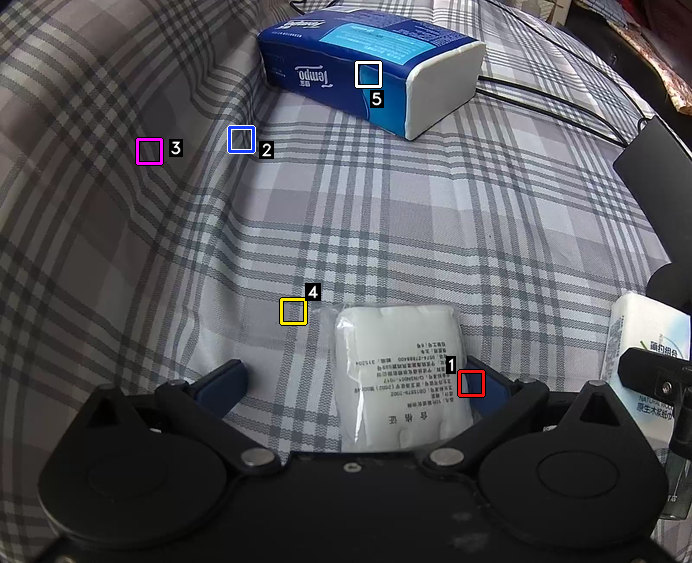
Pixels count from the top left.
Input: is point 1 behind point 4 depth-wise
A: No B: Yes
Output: A
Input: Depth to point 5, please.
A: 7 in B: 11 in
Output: A
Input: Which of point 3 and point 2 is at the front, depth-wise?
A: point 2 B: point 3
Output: B
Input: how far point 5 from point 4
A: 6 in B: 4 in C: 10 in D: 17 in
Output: A
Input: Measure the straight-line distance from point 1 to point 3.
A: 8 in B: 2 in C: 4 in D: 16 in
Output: A
